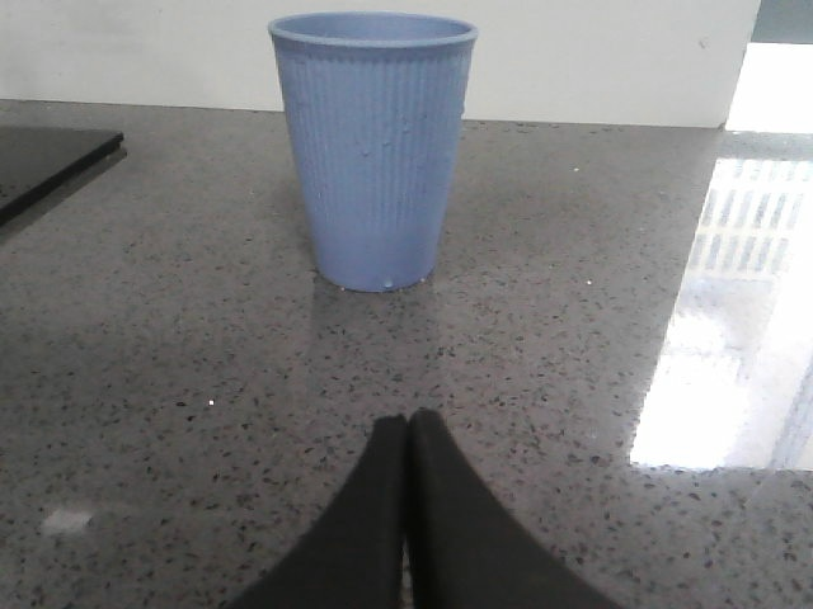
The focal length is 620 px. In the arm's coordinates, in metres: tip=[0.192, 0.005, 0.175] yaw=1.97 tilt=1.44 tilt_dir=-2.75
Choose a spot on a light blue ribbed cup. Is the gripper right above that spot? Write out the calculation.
Light blue ribbed cup: at (375, 146)
Where the gripper would land: below the picture
Gap right in the picture ~ -0.011 m
Gap up in the picture ~ 0.145 m
Picture right, in the arm's axes = (cos(yaw), sin(yaw)) = (cos(1.97), sin(1.97)) = (-0.389, 0.921)
Picture up, in the arm's axes = (-sin(yaw), cos(yaw)) = (-0.921, -0.389)
Move = gap right * picture right + gap up * picture up = -0.011 * (-0.389, 0.921) + 0.145 * (-0.921, -0.389) = (-0.129, -0.067) m
Target = tip + move = (0.192, 0.005) + (-0.129, -0.067) = (0.063, -0.062) m
Length of the move = sqrt((-0.129)**2 + (-0.067)**2) = 0.145 m
Lined up (within 0.02 m)? 0.145 >= 0.02, so no
